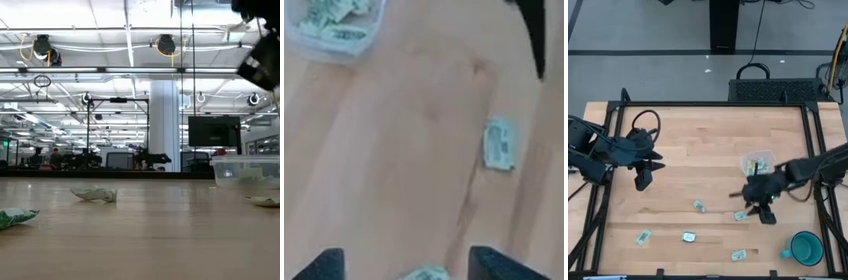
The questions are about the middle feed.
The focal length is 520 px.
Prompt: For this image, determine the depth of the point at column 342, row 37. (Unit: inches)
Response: 20in

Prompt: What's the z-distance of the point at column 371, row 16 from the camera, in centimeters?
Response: 53cm

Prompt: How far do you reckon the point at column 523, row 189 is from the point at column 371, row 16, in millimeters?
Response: 229mm

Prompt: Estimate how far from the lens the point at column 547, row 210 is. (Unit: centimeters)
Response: 51cm

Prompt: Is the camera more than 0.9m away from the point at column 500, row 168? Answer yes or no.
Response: No

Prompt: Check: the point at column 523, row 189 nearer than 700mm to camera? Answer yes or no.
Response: Yes

